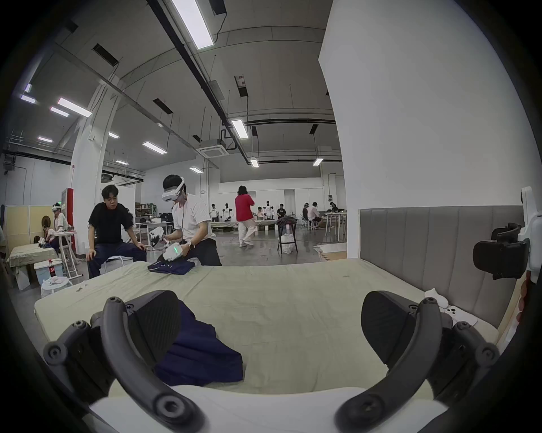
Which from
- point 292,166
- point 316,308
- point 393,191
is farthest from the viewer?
point 292,166

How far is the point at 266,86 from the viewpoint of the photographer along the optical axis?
14.405ft

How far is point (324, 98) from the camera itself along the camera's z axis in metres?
4.902

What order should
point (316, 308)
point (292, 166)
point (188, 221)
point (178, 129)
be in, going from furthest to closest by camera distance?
point (292, 166) → point (178, 129) → point (188, 221) → point (316, 308)

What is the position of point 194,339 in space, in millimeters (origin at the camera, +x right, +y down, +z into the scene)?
(-195, 309, 298)

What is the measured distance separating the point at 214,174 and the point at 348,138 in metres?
7.841

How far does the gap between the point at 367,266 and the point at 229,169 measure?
325.95 inches

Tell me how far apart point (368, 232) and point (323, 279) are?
48.7 centimetres

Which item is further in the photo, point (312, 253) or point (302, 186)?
point (302, 186)

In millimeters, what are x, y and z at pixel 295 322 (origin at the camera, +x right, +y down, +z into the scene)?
(84, 365, 478)

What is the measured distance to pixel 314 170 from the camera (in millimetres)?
8252

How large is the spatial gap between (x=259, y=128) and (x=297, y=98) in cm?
277.8

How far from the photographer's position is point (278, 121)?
444.9 cm

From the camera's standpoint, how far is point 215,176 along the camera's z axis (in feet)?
26.463

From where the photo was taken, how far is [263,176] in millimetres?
8164

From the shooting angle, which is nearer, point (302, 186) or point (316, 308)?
point (316, 308)

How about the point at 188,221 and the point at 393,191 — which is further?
the point at 188,221

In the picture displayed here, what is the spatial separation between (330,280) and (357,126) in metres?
1.278

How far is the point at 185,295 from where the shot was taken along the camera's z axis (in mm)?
651

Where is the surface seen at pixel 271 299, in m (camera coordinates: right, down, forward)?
(0.001, 0.362, 0.644)

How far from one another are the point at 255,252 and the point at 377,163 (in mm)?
3094

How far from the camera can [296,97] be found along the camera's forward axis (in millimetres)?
4945

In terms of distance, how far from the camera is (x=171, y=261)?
1076 mm
